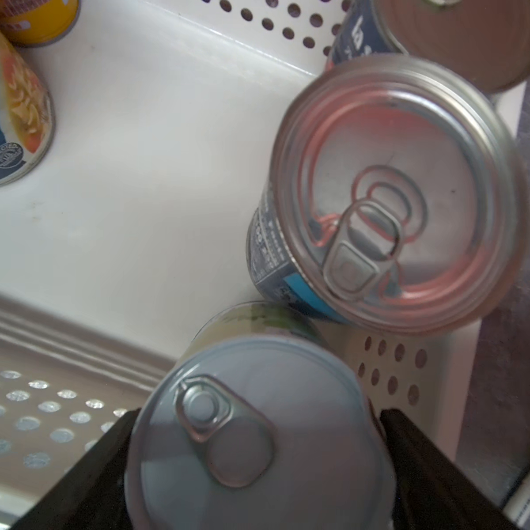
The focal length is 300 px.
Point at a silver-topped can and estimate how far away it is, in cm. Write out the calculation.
Position in the image: (387, 232)
Opposite edges: (360, 325), (439, 66)
Span in the image = √((439 - 360)² + (325 - 66)²) = 271 px
Actual span ≈ 8.3 cm
Distance from the camera = focal length · actual span / span in the image = 300 · 8.3 / 271 = 9.2 cm
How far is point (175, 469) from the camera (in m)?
0.077
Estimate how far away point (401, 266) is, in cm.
9.4
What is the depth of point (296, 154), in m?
0.093
